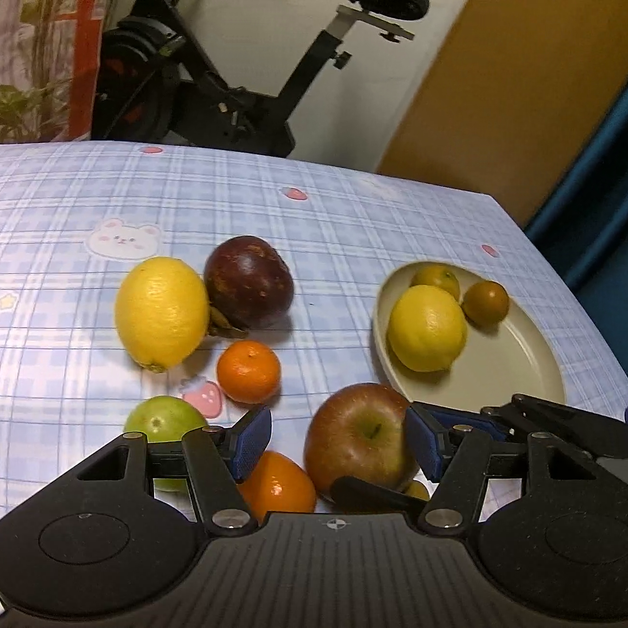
> From this photo, how wide is the dark red-brown fruit located at (248, 282)?
2.2 inches
> Which of the cream plate located at (506, 361) and the lemon located at (163, 306) is at the greater distance from the camera?
the cream plate
> Work out how far the dark red-brown fruit located at (248, 282) is from the camera's viewpoint.
7.7 inches
